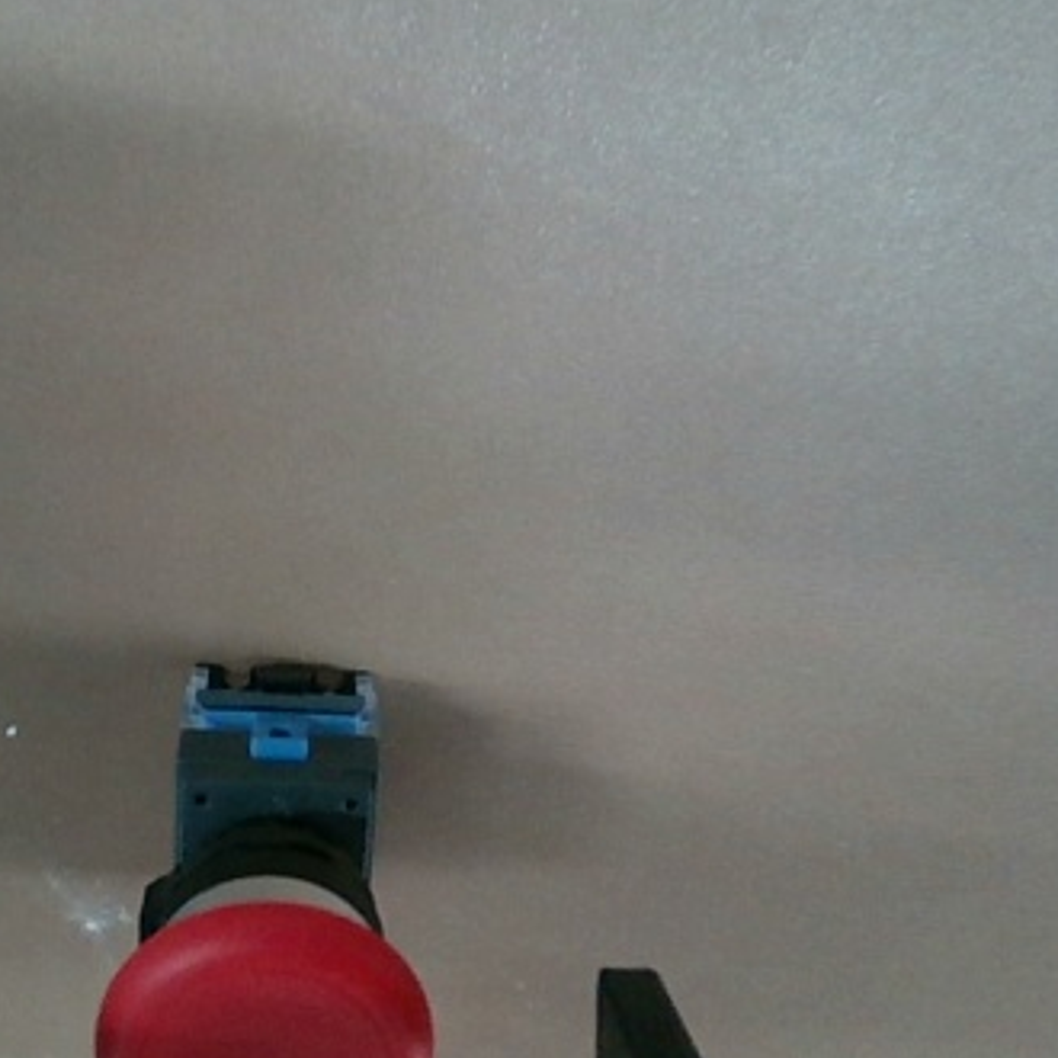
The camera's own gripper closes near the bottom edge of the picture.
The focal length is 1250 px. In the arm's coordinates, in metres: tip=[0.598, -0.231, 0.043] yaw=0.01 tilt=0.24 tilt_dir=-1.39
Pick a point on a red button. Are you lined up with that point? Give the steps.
Red button: at (267, 1056)
Where the gripper would land: (281, 1015)
Error right in the picture ≈ -0.001 m
Error up in the picture ≈ 0.013 m (measured in the arm's xy plane; from this camera angle, the point appears below the landing spot)
Picture right, in the arm's axes = (cos(yaw), sin(yaw)) = (cos(0.01), sin(0.01)) = (1.000, 0.010)
Picture up, in the arm's axes = (-sin(yaw), cos(yaw)) = (-0.010, 1.000)
Move = error right * picture right + error up * picture up = -0.001 * (1.000, 0.010) + 0.013 * (-0.010, 1.000) = (-0.001, 0.013) m
Goal = tip + move = (0.598, -0.231) + (-0.001, 0.013) = (0.597, -0.218) m
Distance to move = sqrt((-0.001)^2 + 0.013^2) = 0.013 m
Lined up (within 0.02 m)? 0.013 < 0.02, so yes
